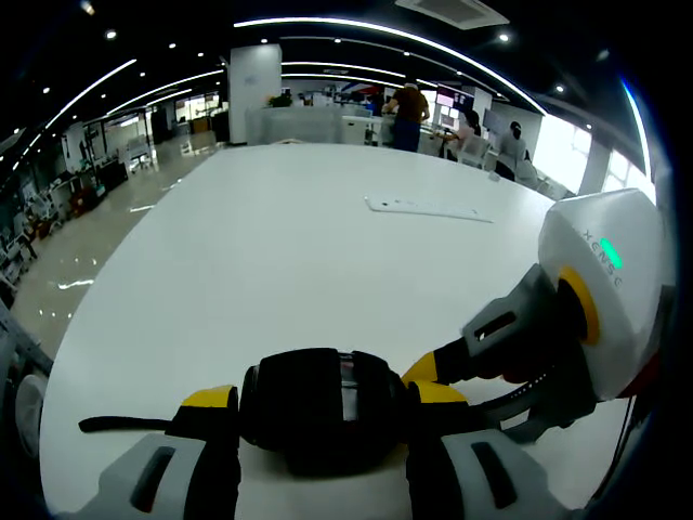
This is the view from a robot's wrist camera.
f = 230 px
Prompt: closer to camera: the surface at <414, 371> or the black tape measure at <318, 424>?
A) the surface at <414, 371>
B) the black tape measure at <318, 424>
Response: B

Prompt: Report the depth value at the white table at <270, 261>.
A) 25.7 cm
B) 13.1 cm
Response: A

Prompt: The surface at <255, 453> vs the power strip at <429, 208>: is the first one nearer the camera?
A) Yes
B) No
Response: A

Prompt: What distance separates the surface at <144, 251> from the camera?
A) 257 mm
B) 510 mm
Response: A

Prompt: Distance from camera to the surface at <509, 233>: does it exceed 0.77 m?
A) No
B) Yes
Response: A

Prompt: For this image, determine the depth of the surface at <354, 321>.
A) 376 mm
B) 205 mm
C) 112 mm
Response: B

